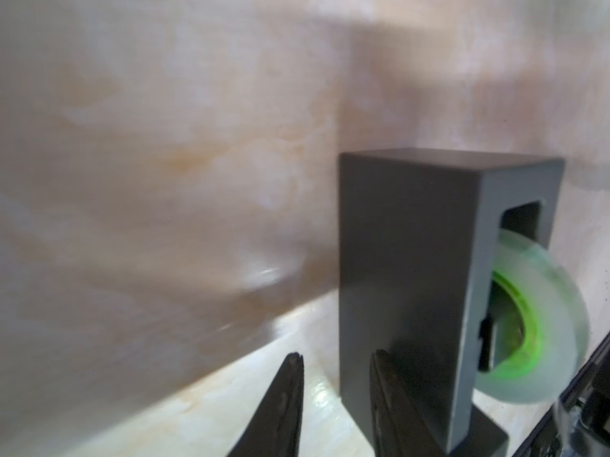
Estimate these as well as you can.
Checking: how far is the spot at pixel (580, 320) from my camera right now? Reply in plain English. It's about 0.076 metres away.
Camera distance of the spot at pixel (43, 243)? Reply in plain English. 0.072 metres.
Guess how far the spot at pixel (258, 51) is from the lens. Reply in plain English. The spot at pixel (258, 51) sits about 0.080 metres away.
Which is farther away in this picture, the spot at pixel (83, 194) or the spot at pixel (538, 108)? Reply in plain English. The spot at pixel (538, 108) is more distant.
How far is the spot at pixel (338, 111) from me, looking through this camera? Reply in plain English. 0.096 metres or so.
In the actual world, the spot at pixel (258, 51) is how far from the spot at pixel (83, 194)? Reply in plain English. Around 0.058 metres.
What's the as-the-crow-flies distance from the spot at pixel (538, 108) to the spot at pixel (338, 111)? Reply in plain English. Best guess: 0.152 metres.
